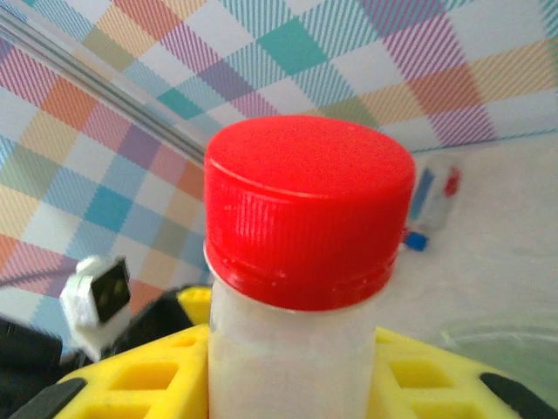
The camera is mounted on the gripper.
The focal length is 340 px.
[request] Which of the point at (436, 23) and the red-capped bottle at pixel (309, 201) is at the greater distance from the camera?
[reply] point at (436, 23)
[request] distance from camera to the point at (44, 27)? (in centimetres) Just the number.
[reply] 67.7
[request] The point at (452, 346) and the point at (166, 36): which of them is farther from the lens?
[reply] point at (166, 36)
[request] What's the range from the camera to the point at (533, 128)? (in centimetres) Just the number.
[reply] 54.0
